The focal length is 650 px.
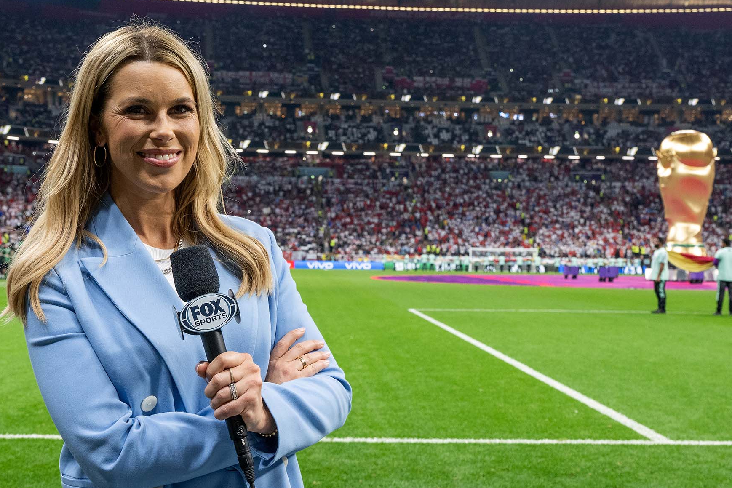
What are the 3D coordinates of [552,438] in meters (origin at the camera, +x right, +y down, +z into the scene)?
(1.67, 1.74, 5.88)

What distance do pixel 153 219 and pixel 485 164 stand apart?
6084cm

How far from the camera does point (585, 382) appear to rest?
8.33 m

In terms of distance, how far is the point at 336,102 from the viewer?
195 feet

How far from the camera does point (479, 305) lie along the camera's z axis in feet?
60.7

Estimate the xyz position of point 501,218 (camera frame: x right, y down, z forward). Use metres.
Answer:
(11.12, -2.07, 53.76)

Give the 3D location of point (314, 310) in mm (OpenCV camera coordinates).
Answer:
(-1260, 1634, 15952)

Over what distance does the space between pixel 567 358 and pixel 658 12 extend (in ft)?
213

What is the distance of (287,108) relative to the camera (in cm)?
6059

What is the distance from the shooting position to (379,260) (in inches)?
1808

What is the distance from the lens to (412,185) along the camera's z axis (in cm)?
5768

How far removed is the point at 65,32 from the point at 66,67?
4127 mm

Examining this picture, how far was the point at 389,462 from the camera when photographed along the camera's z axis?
5145mm

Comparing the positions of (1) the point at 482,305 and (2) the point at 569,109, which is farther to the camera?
(2) the point at 569,109

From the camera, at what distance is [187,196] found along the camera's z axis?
2.00 metres

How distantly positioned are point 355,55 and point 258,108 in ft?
35.5

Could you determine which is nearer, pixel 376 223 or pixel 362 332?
pixel 362 332

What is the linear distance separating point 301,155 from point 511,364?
5243cm

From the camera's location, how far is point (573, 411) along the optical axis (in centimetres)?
683

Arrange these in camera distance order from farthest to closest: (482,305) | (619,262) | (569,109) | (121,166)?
(569,109) → (619,262) → (482,305) → (121,166)

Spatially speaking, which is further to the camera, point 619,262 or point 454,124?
point 454,124

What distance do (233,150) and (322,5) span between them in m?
64.0

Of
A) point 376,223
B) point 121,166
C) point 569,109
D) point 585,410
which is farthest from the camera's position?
point 569,109
